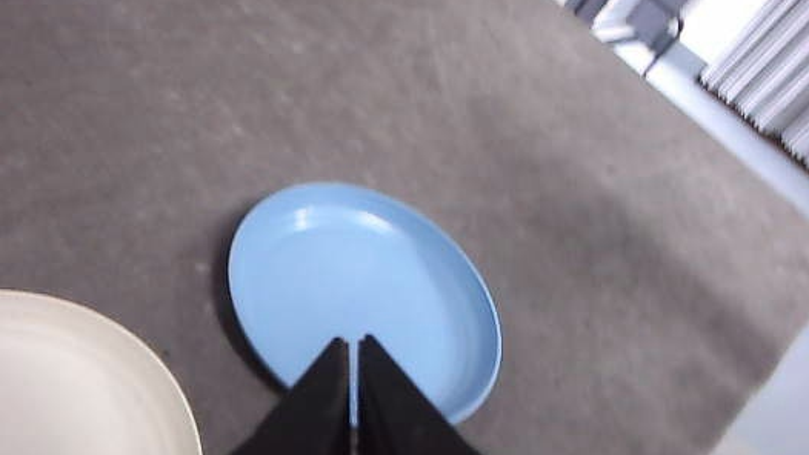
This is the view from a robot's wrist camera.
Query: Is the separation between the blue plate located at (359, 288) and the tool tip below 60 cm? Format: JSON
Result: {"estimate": true}
